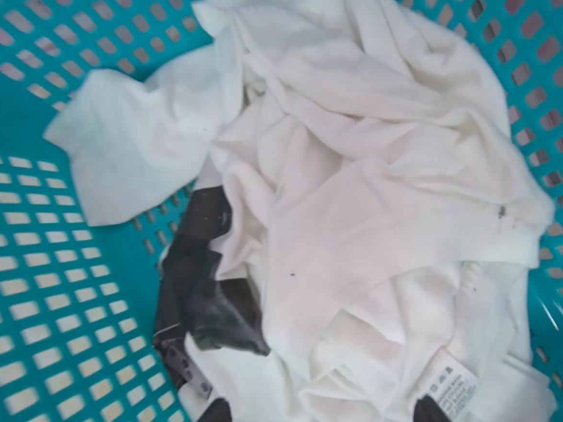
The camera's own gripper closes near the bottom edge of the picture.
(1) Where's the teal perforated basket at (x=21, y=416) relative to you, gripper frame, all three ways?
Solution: 4.1 inches to the left, then 0.7 inches down, then 0.6 inches forward
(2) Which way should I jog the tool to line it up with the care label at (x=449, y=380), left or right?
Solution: Right
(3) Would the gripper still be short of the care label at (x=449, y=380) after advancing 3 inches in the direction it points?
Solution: No
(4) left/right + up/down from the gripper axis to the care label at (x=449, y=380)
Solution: 2.3 inches to the right, then 1.1 inches down
